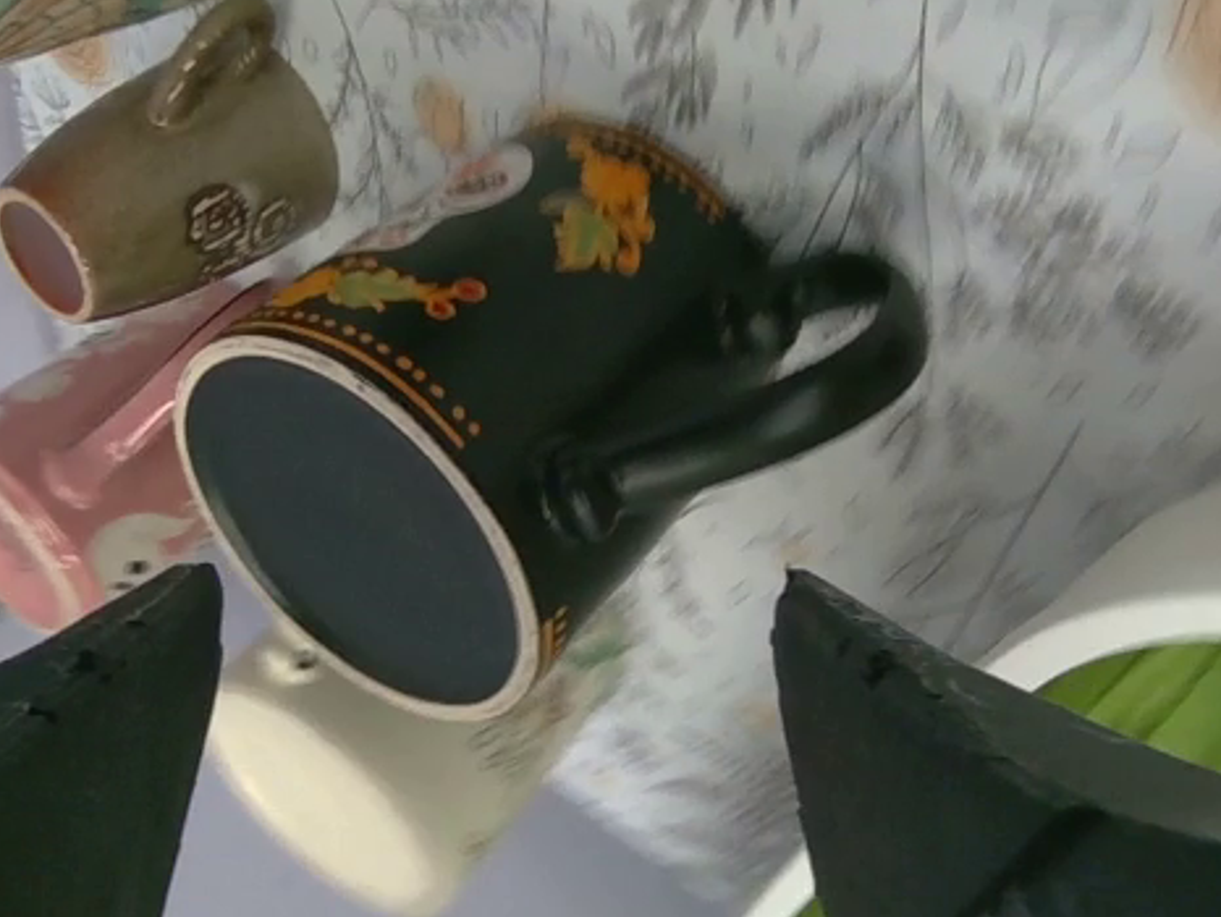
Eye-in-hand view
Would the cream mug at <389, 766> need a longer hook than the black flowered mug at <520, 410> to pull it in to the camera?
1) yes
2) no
1
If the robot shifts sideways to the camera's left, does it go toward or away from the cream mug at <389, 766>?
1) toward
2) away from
1
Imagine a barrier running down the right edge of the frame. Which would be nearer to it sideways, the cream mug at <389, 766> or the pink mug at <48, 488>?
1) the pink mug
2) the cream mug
2
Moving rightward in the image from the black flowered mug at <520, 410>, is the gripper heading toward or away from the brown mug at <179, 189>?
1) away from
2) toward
1
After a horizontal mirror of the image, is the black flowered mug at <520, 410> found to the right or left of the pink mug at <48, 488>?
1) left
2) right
1
